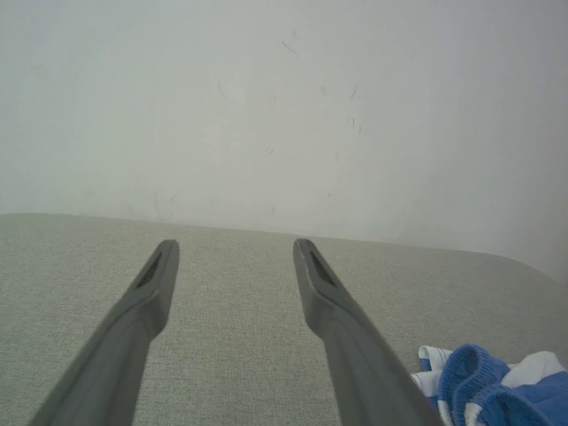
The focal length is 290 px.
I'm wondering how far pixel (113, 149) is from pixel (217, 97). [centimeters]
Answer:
23.7
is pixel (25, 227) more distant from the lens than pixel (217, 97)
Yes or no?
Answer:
No
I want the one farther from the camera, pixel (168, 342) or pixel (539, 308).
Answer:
pixel (539, 308)
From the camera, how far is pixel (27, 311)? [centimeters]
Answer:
24.8
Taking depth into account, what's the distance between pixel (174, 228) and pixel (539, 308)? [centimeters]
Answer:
56.0
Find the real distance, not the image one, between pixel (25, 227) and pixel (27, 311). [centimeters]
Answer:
21.3
